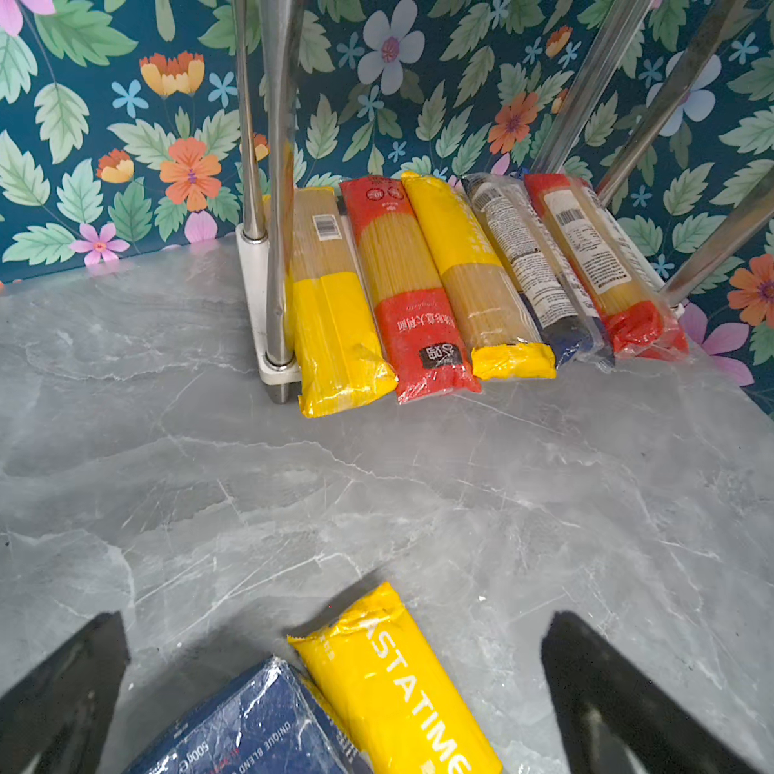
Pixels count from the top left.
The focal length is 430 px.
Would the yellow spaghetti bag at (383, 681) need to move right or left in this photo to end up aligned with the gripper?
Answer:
Left
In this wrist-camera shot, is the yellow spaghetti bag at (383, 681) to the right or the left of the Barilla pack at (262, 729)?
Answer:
Right
